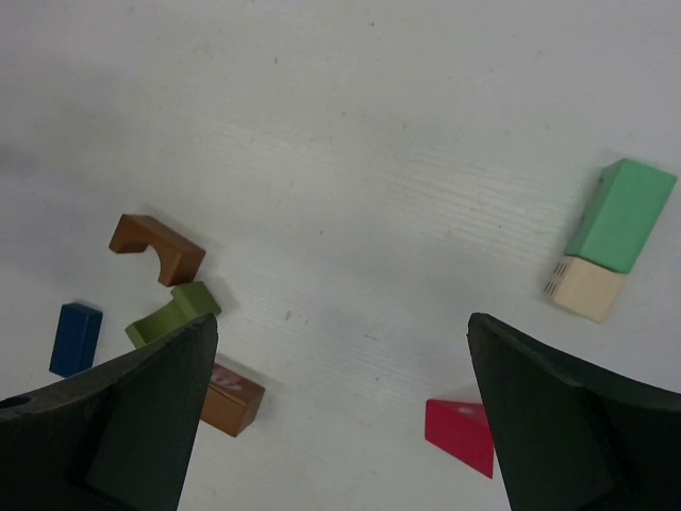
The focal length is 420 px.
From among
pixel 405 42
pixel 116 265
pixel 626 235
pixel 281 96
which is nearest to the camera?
pixel 626 235

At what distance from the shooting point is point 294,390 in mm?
309

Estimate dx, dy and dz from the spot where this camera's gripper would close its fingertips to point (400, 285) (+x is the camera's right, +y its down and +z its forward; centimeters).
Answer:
(3.7, -0.2, 13.9)

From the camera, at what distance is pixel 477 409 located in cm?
27.0

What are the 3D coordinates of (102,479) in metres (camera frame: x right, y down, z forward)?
(-0.046, 0.041, 0.077)

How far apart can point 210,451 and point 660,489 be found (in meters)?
0.329

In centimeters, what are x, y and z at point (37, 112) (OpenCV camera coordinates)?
(-26.3, -12.7, 34.9)

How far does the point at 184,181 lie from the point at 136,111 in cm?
7.0

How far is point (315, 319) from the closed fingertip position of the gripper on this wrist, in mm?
157

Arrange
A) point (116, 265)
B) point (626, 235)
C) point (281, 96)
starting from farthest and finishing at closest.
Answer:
1. point (116, 265)
2. point (281, 96)
3. point (626, 235)

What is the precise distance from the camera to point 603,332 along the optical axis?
26.0cm

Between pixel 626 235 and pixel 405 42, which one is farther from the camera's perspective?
pixel 405 42

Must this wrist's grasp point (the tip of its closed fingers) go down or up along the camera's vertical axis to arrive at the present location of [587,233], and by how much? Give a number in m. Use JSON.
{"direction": "up", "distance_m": 0.034}

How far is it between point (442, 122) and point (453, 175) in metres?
0.035

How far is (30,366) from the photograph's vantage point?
1.196ft

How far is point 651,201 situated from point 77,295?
0.418 metres

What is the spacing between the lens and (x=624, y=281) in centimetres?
23.2

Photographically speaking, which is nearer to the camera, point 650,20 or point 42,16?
point 650,20

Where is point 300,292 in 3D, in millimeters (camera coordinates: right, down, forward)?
(-35, 22, 305)

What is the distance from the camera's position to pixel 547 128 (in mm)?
261

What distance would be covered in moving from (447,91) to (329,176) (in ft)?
0.316

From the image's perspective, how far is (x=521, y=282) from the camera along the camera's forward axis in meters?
0.270

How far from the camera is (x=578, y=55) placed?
10.02 inches

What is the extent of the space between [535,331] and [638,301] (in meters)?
0.063

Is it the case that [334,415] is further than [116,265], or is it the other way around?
[116,265]

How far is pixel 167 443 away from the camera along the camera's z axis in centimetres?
10.5

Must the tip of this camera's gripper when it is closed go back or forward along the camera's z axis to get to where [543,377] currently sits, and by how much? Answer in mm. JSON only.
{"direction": "back", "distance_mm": 58}
